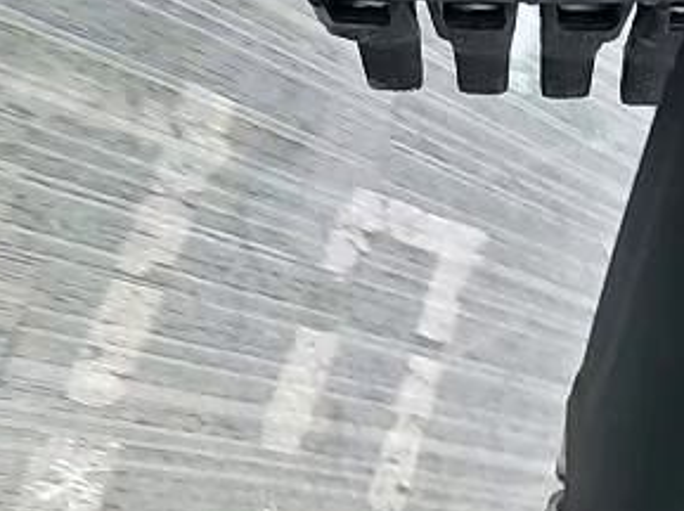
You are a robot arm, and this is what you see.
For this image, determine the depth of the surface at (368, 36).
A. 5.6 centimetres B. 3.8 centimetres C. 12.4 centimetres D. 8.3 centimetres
C.
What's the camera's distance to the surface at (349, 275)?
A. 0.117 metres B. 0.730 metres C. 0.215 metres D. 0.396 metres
B.
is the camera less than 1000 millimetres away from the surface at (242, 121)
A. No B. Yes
B.
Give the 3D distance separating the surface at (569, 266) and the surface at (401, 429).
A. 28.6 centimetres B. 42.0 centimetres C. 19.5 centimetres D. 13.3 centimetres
A.
